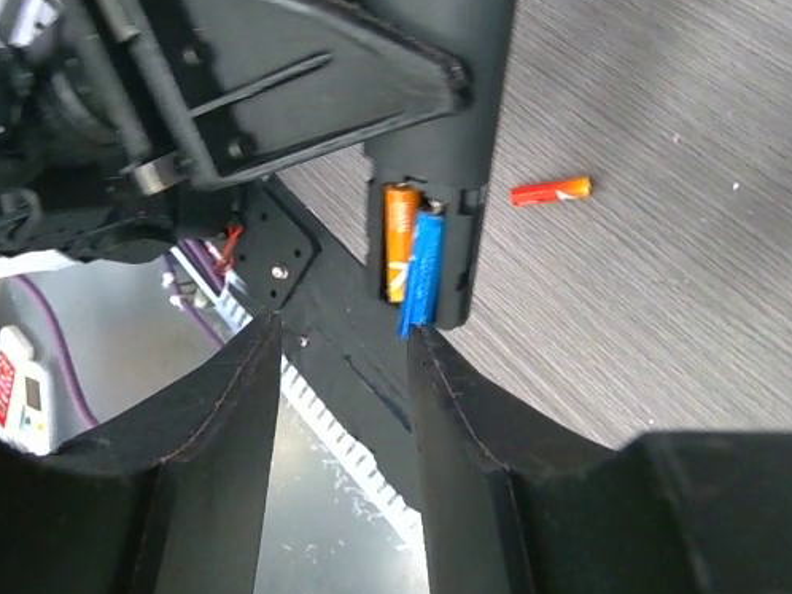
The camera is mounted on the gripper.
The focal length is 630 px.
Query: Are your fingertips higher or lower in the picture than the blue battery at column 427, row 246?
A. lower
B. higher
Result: A
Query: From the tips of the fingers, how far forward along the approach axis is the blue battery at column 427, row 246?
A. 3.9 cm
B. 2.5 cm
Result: A
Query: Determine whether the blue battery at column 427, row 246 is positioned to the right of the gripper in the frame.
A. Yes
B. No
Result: A
